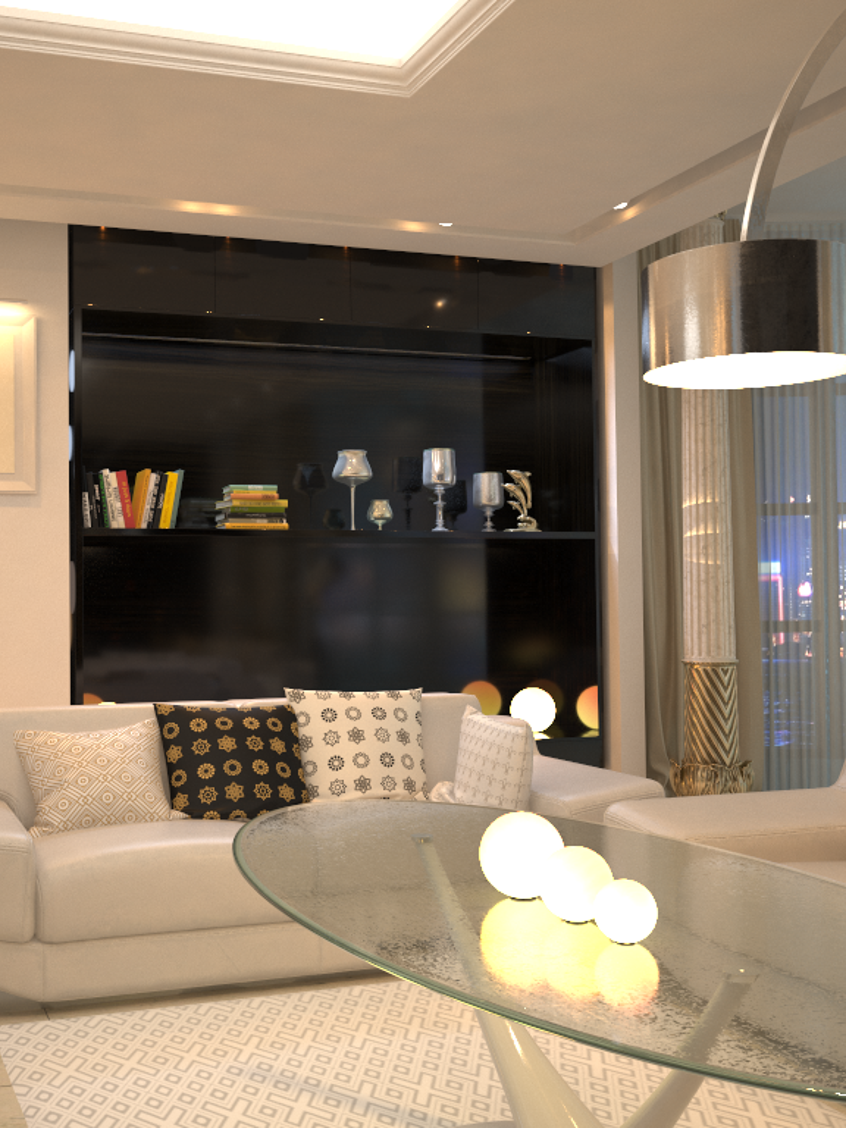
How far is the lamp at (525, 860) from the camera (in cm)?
221.1
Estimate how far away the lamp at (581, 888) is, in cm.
204.6
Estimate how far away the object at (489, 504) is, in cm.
638.0
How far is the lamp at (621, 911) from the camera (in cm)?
191.4
